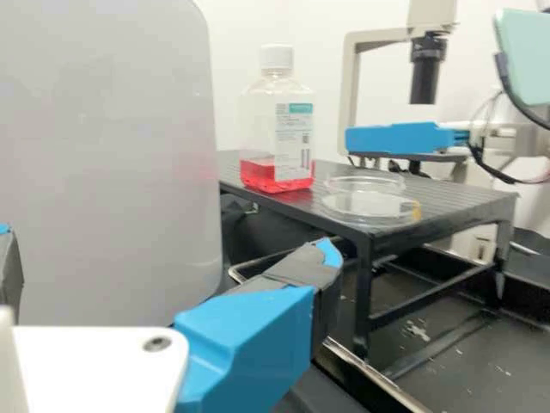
- Let me know the depth of pixel [82, 61]. Answer in centimeters. Answer in JSON.
- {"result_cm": 33}
- Estimate the distance between the camera and pixel [332, 114]. Answer in centimeters. Answer in JSON.
- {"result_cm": 120}
- How much distance separates the camera from pixel [243, 135]? Answer in centimeters. Answer in JSON.
- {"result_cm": 47}
- Is it the case that pixel [516, 242] lies farther from the camera than pixel [58, 144]? Answer in JSON.
- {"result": true}
- How far into the scene is pixel [227, 135], counting from the camera? Answer in centimeters. Answer in JSON.
- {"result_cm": 128}
- Where along the depth axis is pixel [198, 285], counting from the camera? Answer in centimeters. Answer in JSON.
- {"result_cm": 49}
